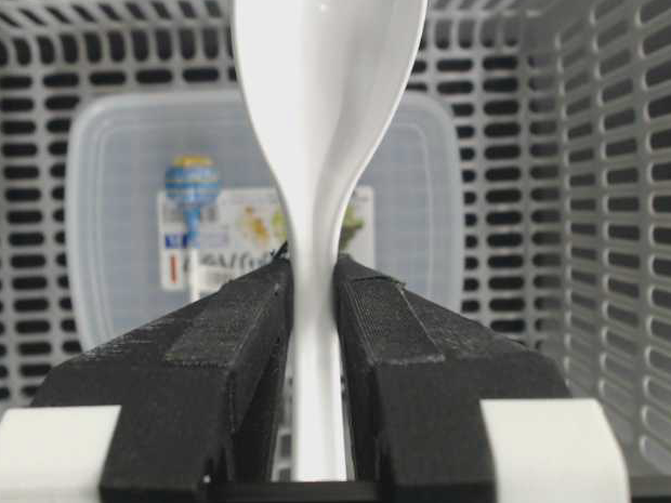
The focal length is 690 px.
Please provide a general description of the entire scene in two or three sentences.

A black two-fingered gripper holds a white plastic spoon above a grey basket with slotted sides and base. Inside the basket is a translucent plastic container with a printed label, and a lollipop in a blue and yellow wrapper is also visible.

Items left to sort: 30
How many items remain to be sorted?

There are 30 items left to sort.

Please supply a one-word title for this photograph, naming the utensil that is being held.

Spoon

the depth at the shopping basket at (620, 206)?

386 millimetres

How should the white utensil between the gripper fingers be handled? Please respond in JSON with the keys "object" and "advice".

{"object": "white plastic spoon", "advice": "Maintain a gentle but steady grip on the handle and avoid bending it, as thin plastic may snap."}

